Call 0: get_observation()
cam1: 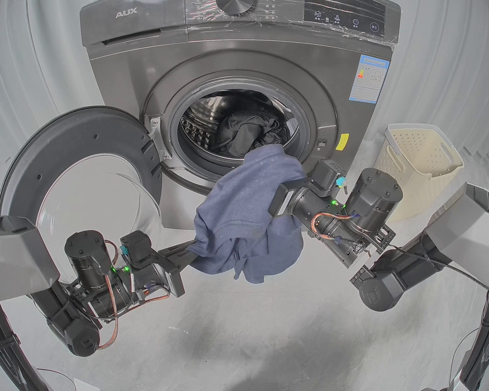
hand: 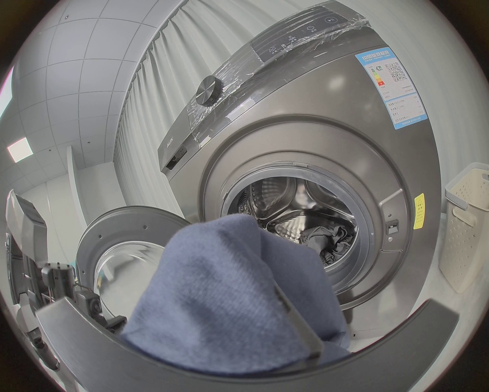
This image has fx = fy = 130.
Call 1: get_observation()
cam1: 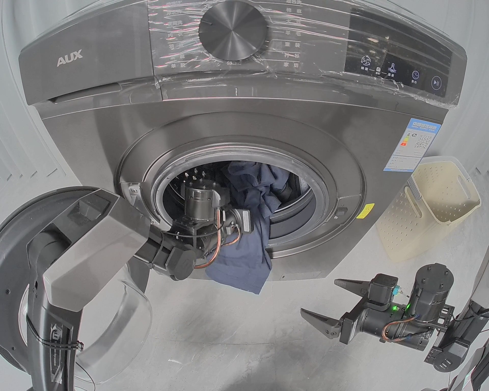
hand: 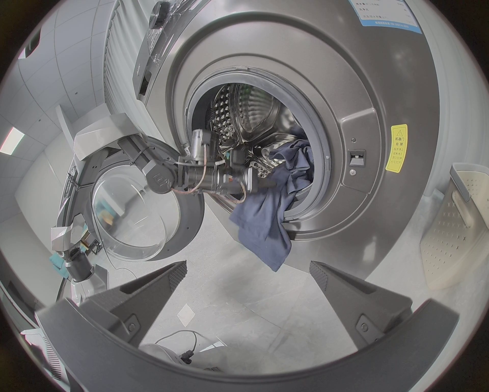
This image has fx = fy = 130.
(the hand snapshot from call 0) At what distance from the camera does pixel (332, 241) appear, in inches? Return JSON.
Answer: {"result_in": 14.7}
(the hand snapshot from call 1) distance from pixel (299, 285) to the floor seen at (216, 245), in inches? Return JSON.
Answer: {"result_in": 19.8}
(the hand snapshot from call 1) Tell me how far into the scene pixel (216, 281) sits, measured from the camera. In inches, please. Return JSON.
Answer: {"result_in": 22.1}
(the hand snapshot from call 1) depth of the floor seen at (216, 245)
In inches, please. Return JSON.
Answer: {"result_in": 29.6}
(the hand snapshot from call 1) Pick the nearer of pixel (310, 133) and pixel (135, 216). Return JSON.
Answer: {"result": "pixel (310, 133)"}
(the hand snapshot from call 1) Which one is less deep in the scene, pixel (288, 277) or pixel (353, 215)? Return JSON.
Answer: {"result": "pixel (353, 215)"}
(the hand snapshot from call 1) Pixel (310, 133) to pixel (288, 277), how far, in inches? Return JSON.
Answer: {"result_in": 20.7}
